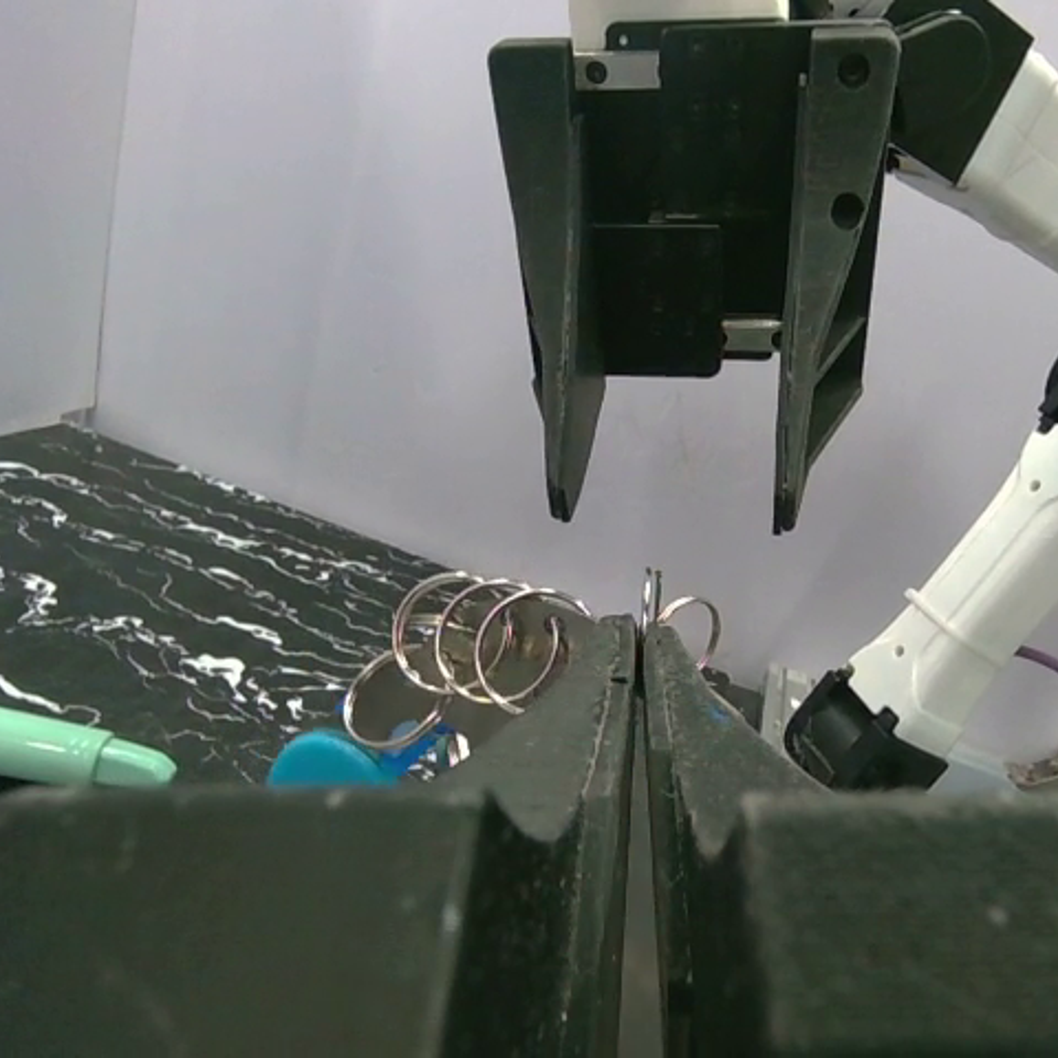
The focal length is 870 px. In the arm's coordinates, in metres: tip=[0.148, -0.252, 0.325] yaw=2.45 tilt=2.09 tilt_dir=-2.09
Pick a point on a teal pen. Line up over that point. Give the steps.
Teal pen: at (12, 743)
Where the gripper would land: below the image
Offset right in the image ≈ -0.258 m
Offset up in the image ≈ 0.244 m
Image right, in the arm's axes = (cos(yaw), sin(yaw)) = (cos(2.45), sin(2.45)) = (-0.770, 0.638)
Image up, in the arm's axes = (-sin(yaw), cos(yaw)) = (-0.638, -0.770)
Move = offset right * image right + offset up * image up = -0.258 * (-0.770, 0.638) + 0.244 * (-0.638, -0.770) = (0.043, -0.352) m
Goal = tip + move = (0.148, -0.252) + (0.043, -0.352) = (0.191, -0.604) m
Length of the move = sqrt(0.043^2 + (-0.352)^2) = 0.355 m
Lined up before moving (within 0.02 m)? 0.355 >= 0.02, so no
